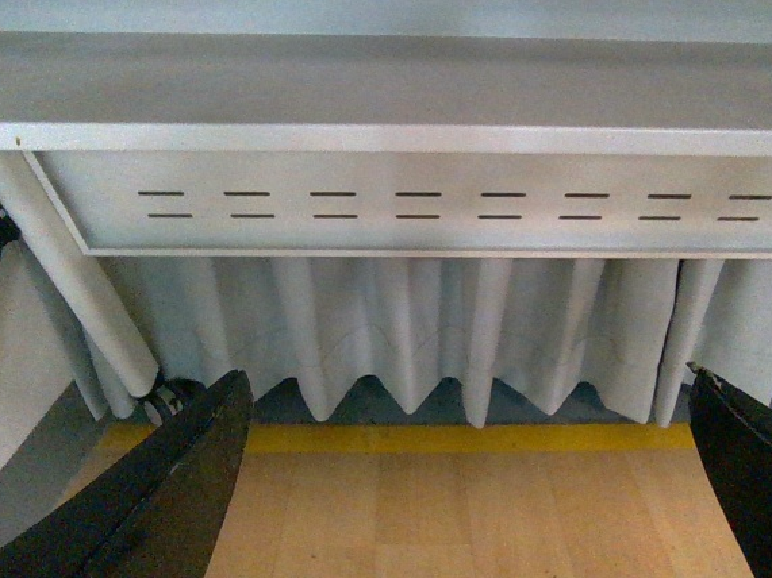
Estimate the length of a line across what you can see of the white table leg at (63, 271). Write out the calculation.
True size ≈ 4.2 cm
Endpoints: (51, 280), (86, 257)
Size in pixels = √((86 - 51)² + (280 - 257)²) = 42 px
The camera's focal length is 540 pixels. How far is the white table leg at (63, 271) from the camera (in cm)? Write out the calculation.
Distance from the camera = focal length × true size / size in pixels = 540 × 4.2 / 42 = 54.0 cm
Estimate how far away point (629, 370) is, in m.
0.745
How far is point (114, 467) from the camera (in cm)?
7.4
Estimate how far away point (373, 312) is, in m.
0.766
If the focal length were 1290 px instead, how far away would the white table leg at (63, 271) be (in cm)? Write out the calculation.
Distance from the camera = focal length × true size / size in pixels = 1290 × 4.2 / 42 = 129.0 cm
